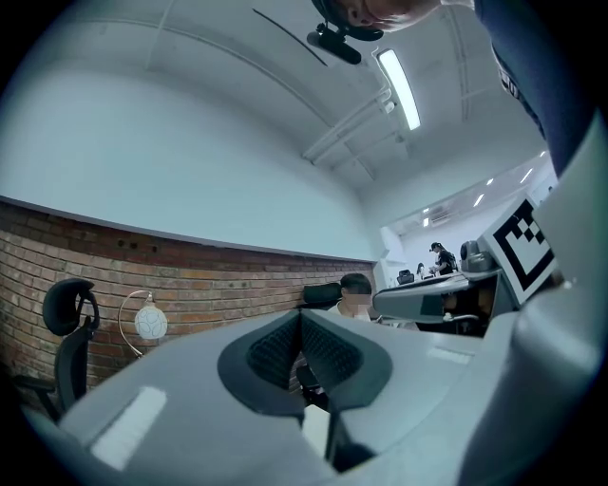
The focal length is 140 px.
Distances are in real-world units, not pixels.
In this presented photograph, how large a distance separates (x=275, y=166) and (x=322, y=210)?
726 mm

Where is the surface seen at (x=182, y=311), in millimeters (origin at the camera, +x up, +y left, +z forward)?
(-373, 617, 573)

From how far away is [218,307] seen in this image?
0.718m

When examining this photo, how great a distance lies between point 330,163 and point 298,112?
3.748 ft

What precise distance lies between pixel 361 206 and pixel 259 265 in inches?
113.41

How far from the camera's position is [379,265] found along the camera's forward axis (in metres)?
2.677

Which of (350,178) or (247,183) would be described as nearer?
(247,183)

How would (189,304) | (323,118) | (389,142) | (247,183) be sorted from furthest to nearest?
1. (389,142)
2. (323,118)
3. (247,183)
4. (189,304)

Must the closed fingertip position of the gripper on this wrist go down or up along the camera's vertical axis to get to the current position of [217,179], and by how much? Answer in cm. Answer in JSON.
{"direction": "up", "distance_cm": 44.8}

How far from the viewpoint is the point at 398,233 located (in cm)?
595.4

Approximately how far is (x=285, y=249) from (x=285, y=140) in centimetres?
148.1

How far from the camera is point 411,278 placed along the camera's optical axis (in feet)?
11.495

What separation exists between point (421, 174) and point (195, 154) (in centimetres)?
360.9

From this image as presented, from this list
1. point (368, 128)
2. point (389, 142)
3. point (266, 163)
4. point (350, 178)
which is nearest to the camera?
point (266, 163)

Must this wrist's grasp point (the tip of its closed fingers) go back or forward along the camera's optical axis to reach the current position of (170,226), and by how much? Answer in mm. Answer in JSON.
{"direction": "forward", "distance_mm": 444}

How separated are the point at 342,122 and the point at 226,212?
169.2 centimetres

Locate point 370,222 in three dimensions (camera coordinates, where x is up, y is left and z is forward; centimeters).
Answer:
(38.8, -151.4, 295.9)

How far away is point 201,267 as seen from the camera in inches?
28.53

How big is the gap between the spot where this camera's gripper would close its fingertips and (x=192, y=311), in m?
0.838

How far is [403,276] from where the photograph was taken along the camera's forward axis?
368.9 cm

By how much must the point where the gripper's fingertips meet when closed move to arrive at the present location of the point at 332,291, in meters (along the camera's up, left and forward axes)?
(-0.398, -0.254, 1.085)

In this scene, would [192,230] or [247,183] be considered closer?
[192,230]

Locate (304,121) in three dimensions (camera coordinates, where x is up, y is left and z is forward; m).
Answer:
(1.641, -0.035, 1.657)

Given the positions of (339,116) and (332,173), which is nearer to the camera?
(339,116)

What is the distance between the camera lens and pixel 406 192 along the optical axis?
8.249 feet

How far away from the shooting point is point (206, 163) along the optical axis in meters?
0.785

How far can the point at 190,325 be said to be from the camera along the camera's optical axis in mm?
574
